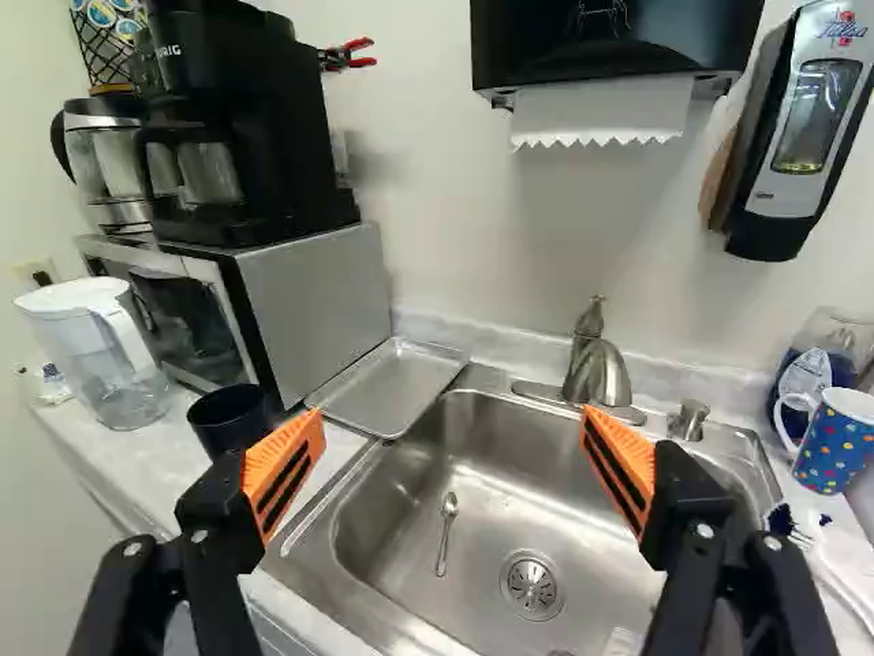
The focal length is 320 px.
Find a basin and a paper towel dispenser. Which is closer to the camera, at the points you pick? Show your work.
Basin: at (471, 514), depth ≈ 65.0 cm
Paper towel dispenser: at (615, 41), depth ≈ 32.1 cm
Compare the depths: 32.1 < 65.0
Closer to the camera: paper towel dispenser
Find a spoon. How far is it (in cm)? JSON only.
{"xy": [447, 533], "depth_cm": 62.1}
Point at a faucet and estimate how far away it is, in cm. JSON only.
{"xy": [597, 366], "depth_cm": 43.5}
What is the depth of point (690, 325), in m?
0.592
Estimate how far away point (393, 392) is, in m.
0.682
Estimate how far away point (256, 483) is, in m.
0.121
